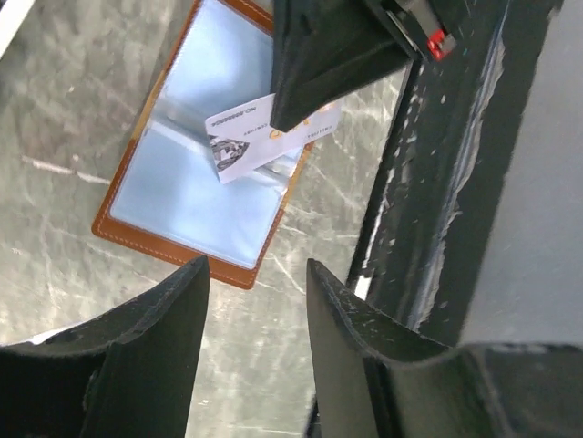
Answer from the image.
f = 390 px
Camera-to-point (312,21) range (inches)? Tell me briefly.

The distance between the lens and point (312,21) is 6.0 inches.

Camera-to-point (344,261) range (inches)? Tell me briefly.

The distance between the lens and point (344,261) is 11.5 inches.

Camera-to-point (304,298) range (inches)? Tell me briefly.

The distance between the lens and point (304,298) is 11.1 inches.

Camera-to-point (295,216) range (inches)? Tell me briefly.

The distance between the lens and point (295,216) is 10.7 inches.

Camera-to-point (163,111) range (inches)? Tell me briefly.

The distance between the lens and point (163,111) is 8.7 inches.

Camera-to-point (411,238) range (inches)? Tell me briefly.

The distance between the lens and point (411,238) is 12.3 inches.

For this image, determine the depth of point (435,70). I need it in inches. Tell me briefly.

The depth at point (435,70) is 12.0 inches.

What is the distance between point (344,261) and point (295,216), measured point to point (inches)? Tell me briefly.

From point (344,261) to point (295,216) it is 2.1 inches.

